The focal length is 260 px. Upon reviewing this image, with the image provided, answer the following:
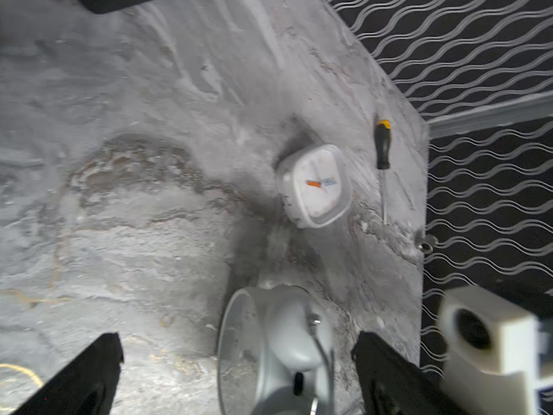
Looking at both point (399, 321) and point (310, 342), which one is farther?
point (399, 321)

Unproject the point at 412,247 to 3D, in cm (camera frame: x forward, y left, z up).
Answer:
(65.7, -30.8, -8.6)

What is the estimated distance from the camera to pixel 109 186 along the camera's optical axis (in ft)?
0.648

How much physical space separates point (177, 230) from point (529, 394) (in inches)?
9.66

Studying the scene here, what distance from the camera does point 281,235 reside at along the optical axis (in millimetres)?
342

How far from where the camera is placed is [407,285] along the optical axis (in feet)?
2.056

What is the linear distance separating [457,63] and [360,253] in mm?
439

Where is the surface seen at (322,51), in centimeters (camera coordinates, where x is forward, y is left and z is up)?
(42.1, -6.9, 22.9)

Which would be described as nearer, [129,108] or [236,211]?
[129,108]

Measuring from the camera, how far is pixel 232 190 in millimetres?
287

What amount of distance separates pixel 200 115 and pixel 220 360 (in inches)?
9.01

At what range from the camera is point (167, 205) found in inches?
9.17

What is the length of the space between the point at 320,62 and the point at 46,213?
40.2 cm

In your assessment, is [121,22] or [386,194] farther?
[386,194]

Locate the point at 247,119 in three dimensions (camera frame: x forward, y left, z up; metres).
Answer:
(0.306, 0.036, 0.098)

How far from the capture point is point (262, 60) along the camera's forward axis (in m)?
0.326

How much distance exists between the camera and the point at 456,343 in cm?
17.0

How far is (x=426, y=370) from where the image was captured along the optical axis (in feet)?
2.229

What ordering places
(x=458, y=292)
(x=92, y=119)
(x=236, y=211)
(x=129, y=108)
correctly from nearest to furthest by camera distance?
(x=458, y=292), (x=92, y=119), (x=129, y=108), (x=236, y=211)

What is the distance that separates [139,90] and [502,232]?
2.574ft

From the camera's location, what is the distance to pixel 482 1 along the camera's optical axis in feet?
1.554

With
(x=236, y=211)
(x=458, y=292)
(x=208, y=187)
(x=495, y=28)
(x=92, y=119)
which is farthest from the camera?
(x=495, y=28)

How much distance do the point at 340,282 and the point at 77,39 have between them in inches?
16.93
